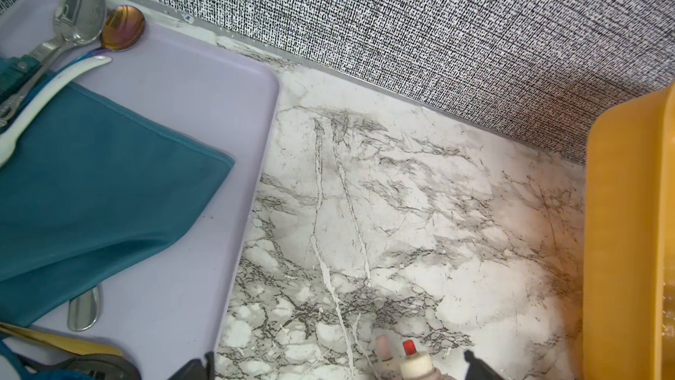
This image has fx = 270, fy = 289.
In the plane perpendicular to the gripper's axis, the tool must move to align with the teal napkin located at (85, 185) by 0.216 metres left and 0.009 metres up.
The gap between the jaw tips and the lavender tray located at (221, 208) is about 0.211 metres.
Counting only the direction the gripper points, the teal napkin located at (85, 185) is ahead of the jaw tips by 0.159 metres.
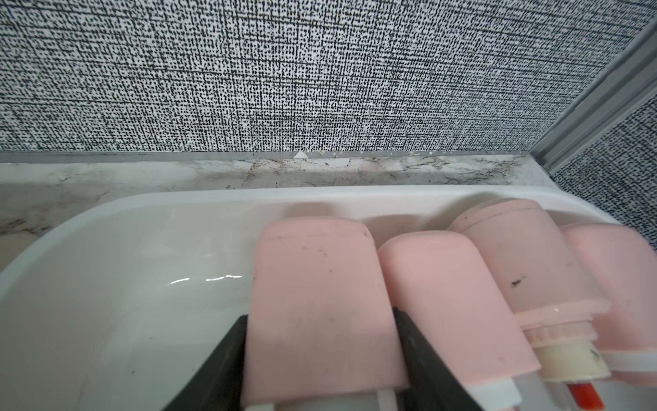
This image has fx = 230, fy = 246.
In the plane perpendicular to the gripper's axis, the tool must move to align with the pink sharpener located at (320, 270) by 0.001 metres left and 0.029 metres up.
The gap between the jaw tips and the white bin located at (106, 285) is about 0.124 metres.
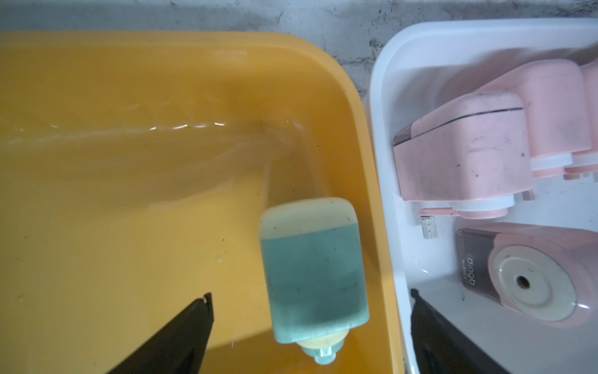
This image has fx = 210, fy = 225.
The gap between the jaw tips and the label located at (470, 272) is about 0.179 metres.
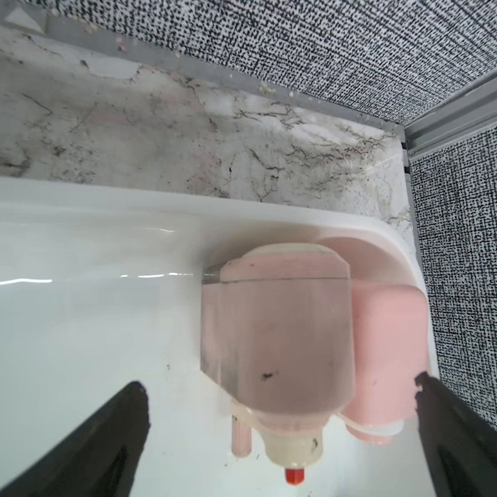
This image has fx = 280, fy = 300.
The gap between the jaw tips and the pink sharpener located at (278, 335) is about 0.020 metres.
